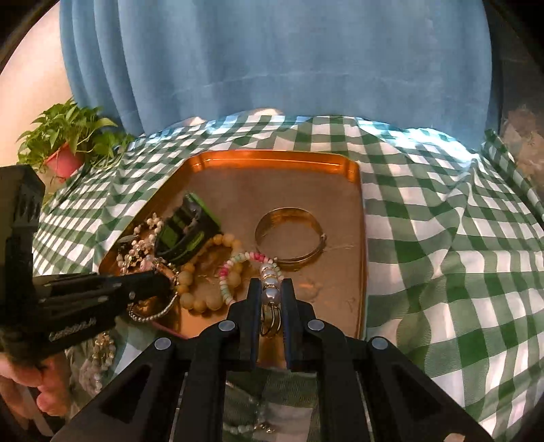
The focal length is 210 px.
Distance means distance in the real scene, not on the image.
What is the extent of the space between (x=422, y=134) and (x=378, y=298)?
41.8 cm

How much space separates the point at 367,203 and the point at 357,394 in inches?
7.80

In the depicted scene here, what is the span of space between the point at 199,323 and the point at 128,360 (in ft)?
0.24

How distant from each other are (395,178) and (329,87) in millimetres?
219

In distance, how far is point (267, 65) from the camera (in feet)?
1.13

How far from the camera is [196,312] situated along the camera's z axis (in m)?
0.14

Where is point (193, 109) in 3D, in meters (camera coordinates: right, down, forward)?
(-0.207, -0.327, 0.468)

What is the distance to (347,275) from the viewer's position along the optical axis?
154 mm

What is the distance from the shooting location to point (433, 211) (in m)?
0.18

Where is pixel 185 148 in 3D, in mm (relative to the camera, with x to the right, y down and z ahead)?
(-178, -172, 387)

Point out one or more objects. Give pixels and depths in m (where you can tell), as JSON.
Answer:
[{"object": "gold bangle", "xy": [289, 240]}, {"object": "blue curtain", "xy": [272, 61], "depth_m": 0.325}, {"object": "pearl bracelet", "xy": [270, 282]}, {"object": "copper tray", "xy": [354, 218], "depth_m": 0.197}, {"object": "black watch", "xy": [185, 231], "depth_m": 0.163}, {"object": "potted plant", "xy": [68, 143]}]

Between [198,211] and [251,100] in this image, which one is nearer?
[198,211]

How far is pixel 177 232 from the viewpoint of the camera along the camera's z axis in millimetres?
177

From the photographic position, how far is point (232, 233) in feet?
0.66

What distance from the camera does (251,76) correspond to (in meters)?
0.38

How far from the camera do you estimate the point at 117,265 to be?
0.18m

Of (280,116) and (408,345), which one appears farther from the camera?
(280,116)

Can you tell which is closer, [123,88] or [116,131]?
[123,88]
